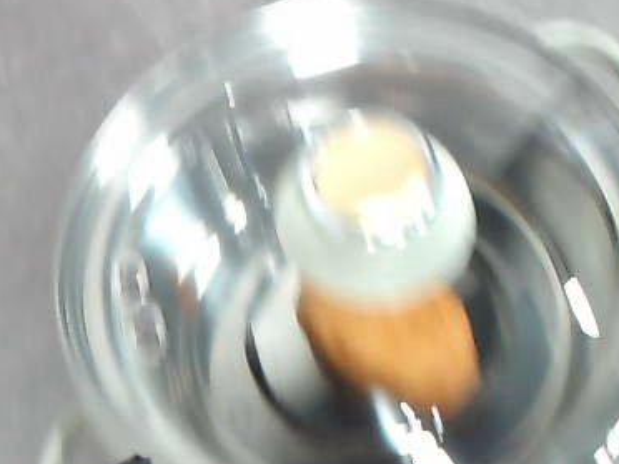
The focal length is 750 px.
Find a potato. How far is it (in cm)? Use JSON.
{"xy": [391, 345], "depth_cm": 33.7}
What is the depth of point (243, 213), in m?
0.36
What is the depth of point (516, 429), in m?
0.38
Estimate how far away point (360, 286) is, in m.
0.26
